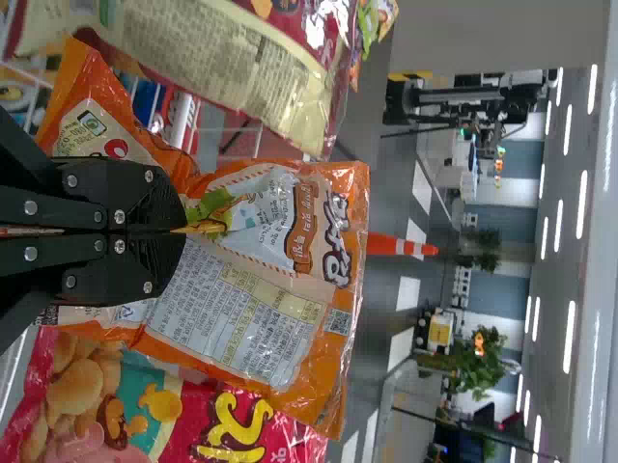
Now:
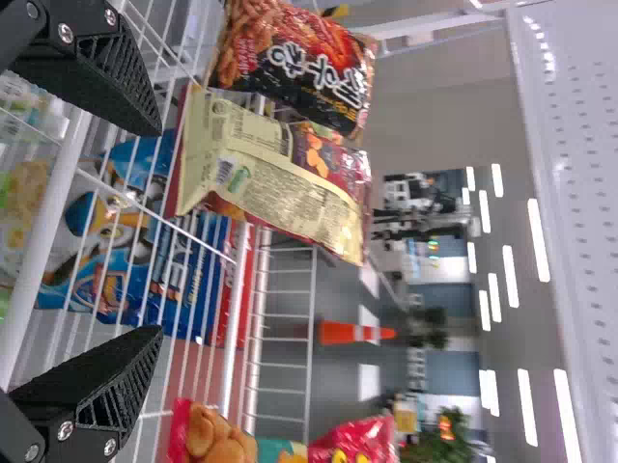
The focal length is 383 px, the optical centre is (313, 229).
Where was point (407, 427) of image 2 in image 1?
[441, 339]
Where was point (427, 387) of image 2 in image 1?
[468, 305]
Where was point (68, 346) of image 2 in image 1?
hidden
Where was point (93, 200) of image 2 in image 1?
out of view
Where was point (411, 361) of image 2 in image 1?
[456, 279]
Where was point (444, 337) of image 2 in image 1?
[496, 260]
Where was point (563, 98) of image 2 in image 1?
out of view
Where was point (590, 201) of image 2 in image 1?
out of view
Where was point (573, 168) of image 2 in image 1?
out of view
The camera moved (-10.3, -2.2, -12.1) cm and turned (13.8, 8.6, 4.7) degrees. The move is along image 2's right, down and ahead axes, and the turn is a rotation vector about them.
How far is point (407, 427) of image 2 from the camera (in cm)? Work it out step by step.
Match in image 1: (441, 339)
Lens distortion: small
Corrected for the turn = (441, 339) rotated by (-13.8, -8.6, -4.7) degrees = (402, 432)
Shift in x = 402 - 407 = -5 px, too small to triangulate
Estimated depth ~ 606.4 cm
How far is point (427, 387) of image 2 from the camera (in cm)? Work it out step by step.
Match in image 1: (468, 305)
Lens distortion: small
Corrected for the turn = (468, 305) rotated by (-13.8, -8.6, -4.7) degrees = (423, 390)
Shift in x = 423 - 427 = -4 px, too small to triangulate
Estimated depth ~ 675.2 cm
